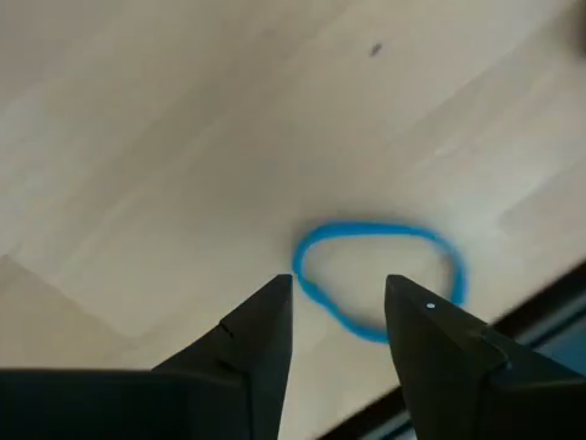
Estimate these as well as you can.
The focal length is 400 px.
Taking 0.09 m as the threshold, is pixel (62, 304) beyond it from the camera? (yes/no)
Answer: Yes.
How much distance lies between pixel (199, 281) and pixel (529, 301), point to point in m? Tell me briefly.
Answer: The actual distance between pixel (199, 281) and pixel (529, 301) is close to 0.131 m.
What is the distance between the camera and pixel (125, 25) in m? Tell me briefly.
Answer: The estimated depth of pixel (125, 25) from the camera is 0.097 m.
Looking at this photo, what's the depth of pixel (380, 271) in m? Tell me briefly.
Answer: From the lens, pixel (380, 271) is about 0.140 m away.
Please estimate how far pixel (331, 364) lies from pixel (62, 304). I need it in m. Tell me briefly.
Answer: Pixel (331, 364) and pixel (62, 304) are 0.098 m apart.
In this picture, how far from the camera is pixel (331, 364) in m? Tell me briefly.
Answer: The distance from the camera to pixel (331, 364) is 0.156 m.
How far does the camera sit from pixel (141, 204) in m? Tell me briefly.
Answer: Pixel (141, 204) appears at a camera distance of 0.116 m.
